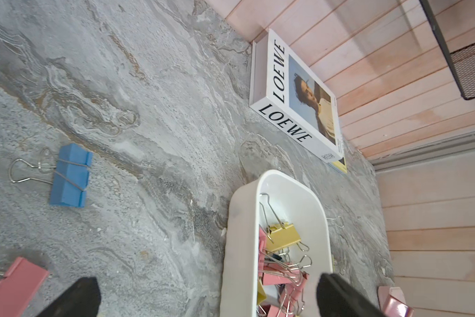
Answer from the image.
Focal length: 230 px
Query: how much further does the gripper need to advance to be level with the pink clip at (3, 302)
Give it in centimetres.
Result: Around 3.8 centimetres forward.
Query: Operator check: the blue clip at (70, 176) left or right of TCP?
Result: Left for the blue clip at (70, 176).
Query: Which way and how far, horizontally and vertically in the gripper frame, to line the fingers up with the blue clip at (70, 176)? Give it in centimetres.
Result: Shift 12.1 centimetres to the left and 2.2 centimetres down.
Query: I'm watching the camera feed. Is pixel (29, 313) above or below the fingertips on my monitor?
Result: In the picture, pixel (29, 313) is below the fingertips.
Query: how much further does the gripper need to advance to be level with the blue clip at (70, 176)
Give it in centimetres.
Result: 11.0 centimetres along the approach axis.
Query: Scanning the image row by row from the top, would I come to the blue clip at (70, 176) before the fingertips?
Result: Yes.
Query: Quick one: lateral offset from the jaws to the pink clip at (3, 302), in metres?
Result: It's 0.142 metres to the left.
